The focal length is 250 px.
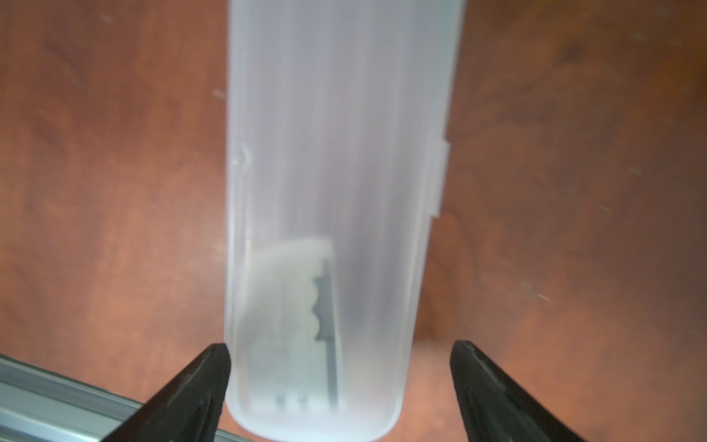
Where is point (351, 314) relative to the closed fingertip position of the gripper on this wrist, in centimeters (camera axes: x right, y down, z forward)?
(0.3, -1.0, 1.7)

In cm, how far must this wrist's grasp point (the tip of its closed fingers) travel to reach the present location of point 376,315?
2.5

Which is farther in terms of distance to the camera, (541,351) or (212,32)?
(541,351)

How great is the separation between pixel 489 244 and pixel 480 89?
0.061m

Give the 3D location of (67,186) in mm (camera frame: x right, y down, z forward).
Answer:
(-116, -13, 103)

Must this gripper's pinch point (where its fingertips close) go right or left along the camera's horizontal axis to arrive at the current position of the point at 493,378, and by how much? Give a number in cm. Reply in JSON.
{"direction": "right", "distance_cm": 4.4}

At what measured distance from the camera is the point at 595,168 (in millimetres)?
107

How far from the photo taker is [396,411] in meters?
0.121

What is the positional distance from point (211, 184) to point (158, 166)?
0.022 m

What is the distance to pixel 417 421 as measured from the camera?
123 mm

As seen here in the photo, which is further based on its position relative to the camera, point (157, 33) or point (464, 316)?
point (464, 316)

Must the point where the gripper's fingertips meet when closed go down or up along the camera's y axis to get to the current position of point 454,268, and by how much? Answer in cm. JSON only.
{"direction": "up", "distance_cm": 3.0}

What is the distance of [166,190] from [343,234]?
0.250 ft

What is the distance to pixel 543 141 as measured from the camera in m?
0.105

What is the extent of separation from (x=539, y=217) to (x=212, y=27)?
0.154m

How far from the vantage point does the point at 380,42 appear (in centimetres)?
9.6

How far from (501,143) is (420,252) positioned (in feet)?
0.179

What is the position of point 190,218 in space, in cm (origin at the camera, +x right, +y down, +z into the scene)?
(-6.5, 0.0, 10.6)

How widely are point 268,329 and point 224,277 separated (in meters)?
0.029

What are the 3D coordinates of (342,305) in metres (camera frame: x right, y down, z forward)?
(-0.001, 0.037, 0.112)

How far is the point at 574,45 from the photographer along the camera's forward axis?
0.321 feet

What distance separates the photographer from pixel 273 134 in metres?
0.099

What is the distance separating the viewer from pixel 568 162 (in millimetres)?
107

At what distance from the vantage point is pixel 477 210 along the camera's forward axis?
109mm
